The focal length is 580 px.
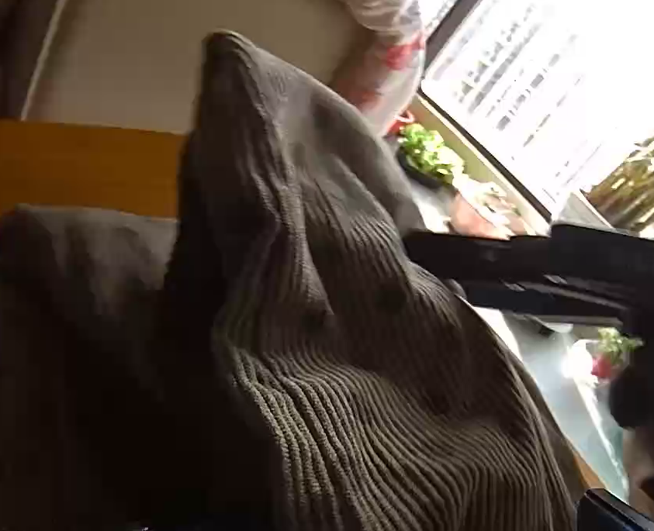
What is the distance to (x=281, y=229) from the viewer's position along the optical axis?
134mm

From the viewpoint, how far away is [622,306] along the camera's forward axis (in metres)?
0.182

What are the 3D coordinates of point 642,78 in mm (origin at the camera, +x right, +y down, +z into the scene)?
(1236, -813, 2035)

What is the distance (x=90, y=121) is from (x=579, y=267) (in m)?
0.336

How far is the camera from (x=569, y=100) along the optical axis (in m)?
2.282

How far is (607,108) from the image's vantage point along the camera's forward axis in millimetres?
2158

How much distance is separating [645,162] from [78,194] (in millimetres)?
1707

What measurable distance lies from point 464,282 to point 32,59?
32.2cm

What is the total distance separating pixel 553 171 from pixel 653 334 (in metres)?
2.355

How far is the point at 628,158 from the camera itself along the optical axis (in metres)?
1.638

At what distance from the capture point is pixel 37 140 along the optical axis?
0.289 m

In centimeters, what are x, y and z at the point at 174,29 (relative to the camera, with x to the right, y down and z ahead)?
(-10.6, -16.0, 36.1)

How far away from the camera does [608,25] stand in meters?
2.126

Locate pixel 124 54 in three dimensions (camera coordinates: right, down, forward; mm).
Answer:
(-138, -144, 356)

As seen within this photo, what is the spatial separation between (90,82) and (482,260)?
297mm

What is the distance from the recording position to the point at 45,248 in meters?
0.187

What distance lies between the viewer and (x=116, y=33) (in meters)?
0.342

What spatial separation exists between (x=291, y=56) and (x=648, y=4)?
2257 millimetres
